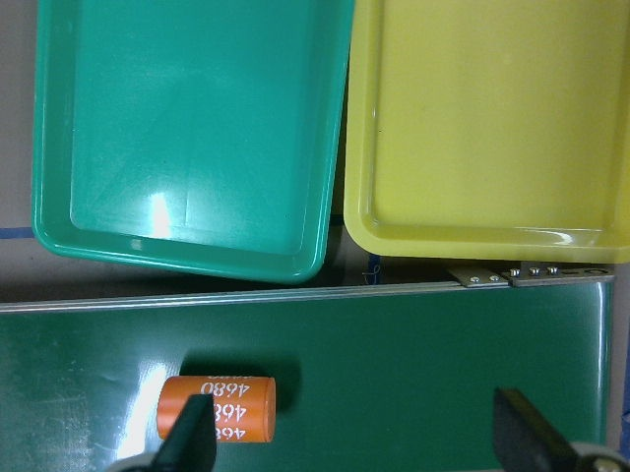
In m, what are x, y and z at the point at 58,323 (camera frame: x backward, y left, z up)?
(-0.350, 0.198, -0.067)

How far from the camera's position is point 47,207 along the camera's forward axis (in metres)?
0.39

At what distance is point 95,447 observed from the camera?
0.36 m

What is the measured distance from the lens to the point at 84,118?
39.4 cm

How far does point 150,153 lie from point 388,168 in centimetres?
20.7

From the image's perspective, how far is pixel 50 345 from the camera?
0.35 meters

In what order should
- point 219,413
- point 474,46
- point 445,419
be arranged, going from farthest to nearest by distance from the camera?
point 474,46
point 445,419
point 219,413

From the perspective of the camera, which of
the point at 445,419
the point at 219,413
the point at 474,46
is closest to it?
the point at 219,413

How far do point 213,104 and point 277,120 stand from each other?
56 millimetres

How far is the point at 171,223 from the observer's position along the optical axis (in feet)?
1.33

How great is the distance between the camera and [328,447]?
35.9 centimetres

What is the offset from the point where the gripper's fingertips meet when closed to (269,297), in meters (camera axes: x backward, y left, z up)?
(-0.188, 0.048, 0.011)

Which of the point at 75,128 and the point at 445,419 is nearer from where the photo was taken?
the point at 445,419

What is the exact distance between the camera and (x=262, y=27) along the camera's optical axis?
1.248 feet

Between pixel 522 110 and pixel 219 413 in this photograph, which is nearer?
pixel 219 413

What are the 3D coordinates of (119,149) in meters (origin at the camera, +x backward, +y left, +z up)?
(-0.398, 0.172, 0.075)

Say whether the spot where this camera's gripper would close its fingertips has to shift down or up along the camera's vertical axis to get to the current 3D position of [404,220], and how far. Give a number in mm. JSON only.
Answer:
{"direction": "up", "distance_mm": 71}

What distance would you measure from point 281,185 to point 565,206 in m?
0.25

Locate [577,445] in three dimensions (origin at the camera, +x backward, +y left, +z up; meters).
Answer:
(-0.351, -0.201, -0.162)

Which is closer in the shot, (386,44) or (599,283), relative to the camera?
(599,283)

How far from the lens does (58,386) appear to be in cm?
35.6

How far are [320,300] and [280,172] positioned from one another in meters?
0.12

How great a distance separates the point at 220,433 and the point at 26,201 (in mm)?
273

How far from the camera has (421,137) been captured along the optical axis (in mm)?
389

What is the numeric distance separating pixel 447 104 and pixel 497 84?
0.04 m

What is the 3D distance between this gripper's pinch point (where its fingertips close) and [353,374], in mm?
198

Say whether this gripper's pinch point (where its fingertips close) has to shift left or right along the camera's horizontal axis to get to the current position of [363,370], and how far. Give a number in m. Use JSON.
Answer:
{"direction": "right", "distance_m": 0.024}
